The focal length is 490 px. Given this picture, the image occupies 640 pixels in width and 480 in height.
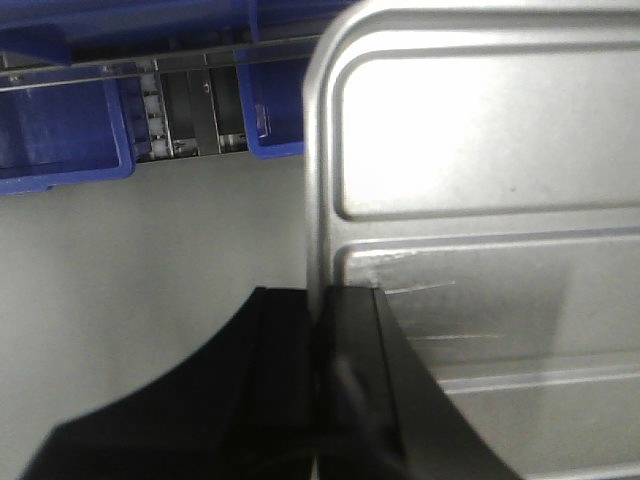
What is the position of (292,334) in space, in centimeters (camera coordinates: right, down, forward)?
(-0.3, 2.2, 9.4)

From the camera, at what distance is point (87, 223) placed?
0.931 metres

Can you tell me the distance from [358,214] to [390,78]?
33 mm

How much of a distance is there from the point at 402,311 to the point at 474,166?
0.042m

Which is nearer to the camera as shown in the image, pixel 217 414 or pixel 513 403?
pixel 217 414

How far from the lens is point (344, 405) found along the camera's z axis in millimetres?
76

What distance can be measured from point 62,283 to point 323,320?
3.147 feet

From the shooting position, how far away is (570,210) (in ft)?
0.417

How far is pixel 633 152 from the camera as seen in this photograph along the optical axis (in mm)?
124

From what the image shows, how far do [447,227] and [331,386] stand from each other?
61 millimetres

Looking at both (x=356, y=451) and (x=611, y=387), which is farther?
(x=611, y=387)

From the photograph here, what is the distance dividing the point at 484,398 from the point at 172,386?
10.2cm

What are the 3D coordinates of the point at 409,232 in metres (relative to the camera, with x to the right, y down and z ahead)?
(0.026, 0.004, 0.126)

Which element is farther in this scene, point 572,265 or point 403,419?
point 572,265

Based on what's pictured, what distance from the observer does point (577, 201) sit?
0.127m

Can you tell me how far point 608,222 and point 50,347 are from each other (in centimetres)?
101.6

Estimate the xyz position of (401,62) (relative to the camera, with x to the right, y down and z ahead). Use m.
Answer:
(0.022, -0.036, 0.116)

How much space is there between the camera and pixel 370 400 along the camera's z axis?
0.241ft

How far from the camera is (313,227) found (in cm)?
11.4

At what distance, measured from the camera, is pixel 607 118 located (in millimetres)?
121

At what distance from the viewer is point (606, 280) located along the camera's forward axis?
0.437ft
